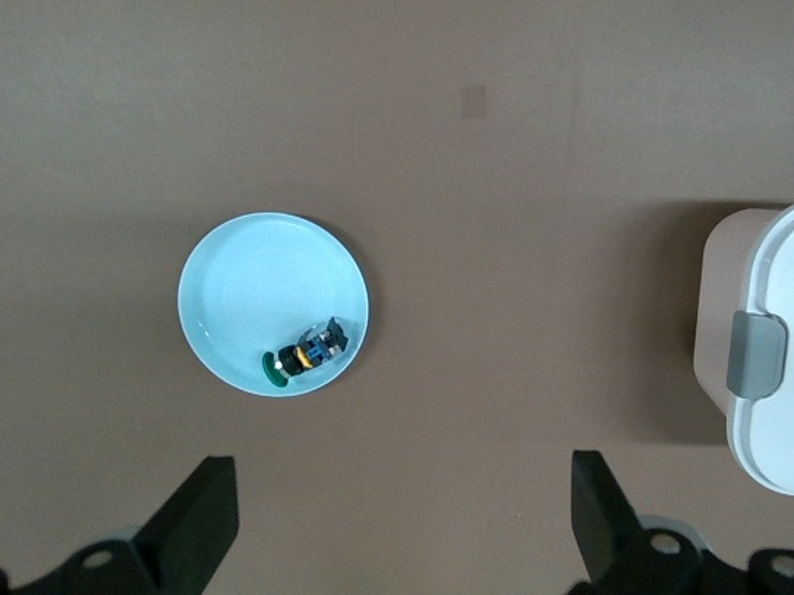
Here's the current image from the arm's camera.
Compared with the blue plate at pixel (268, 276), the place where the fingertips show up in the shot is lower.
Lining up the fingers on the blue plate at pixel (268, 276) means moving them 16.1 cm left and 0.2 cm up.
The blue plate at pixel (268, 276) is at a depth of 55.1 cm.
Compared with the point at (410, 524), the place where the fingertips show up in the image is higher.
